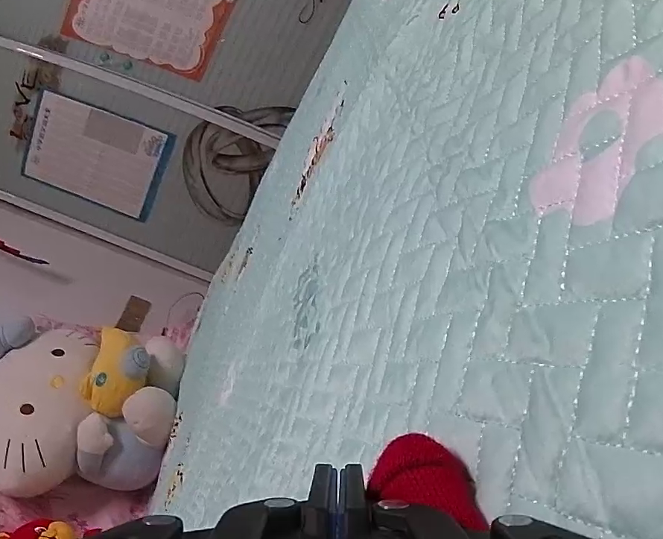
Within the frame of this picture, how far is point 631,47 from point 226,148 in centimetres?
216.9

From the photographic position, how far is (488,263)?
182 millimetres

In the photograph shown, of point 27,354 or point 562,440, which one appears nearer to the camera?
point 562,440

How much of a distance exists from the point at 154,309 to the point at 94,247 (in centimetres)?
46.2

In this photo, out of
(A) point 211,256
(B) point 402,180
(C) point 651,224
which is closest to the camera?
(C) point 651,224

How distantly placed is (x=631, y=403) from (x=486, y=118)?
6.15 inches

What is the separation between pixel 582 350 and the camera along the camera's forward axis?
123 mm

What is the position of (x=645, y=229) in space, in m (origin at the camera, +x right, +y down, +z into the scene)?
(0.074, -0.012, 0.116)

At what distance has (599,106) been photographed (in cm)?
14.9

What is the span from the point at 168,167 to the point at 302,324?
202.7 cm

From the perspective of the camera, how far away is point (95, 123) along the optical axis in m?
2.141

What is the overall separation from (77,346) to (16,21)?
5.081ft

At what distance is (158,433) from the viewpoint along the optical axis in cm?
112.6

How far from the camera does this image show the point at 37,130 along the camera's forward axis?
7.013 ft

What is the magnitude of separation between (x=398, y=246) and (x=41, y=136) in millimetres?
2366

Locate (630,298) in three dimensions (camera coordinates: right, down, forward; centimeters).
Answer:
(6.8, 0.5, 11.4)

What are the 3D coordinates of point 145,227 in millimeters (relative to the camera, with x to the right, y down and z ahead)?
(-826, -202, 2377)

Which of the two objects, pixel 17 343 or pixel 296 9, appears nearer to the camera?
pixel 17 343

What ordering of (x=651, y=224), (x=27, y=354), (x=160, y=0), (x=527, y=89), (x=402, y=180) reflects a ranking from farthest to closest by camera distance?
(x=160, y=0) > (x=27, y=354) > (x=402, y=180) > (x=527, y=89) > (x=651, y=224)

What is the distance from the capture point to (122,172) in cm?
225.3

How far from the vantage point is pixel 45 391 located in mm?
1154

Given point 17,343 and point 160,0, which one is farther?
point 160,0

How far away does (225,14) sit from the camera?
1.930 m
